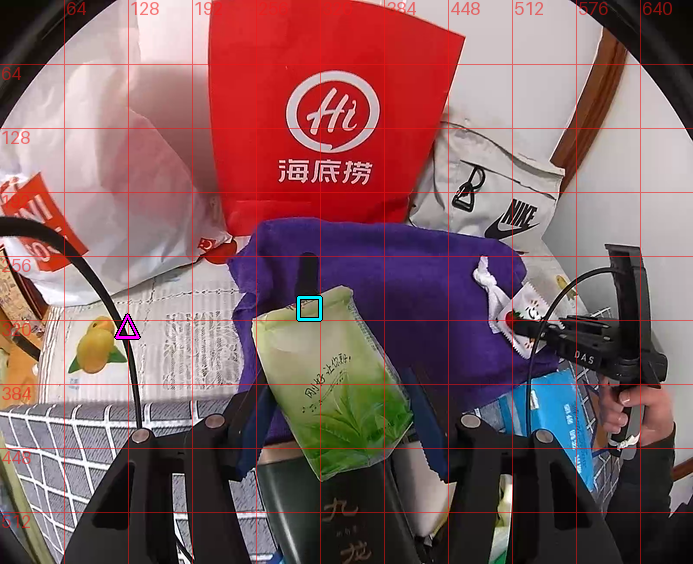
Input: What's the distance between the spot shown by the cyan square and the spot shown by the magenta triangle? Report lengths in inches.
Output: 9.0 in
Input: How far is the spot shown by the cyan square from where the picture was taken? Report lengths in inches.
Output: 4.5 in
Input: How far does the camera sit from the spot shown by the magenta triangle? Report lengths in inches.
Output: 8.2 in
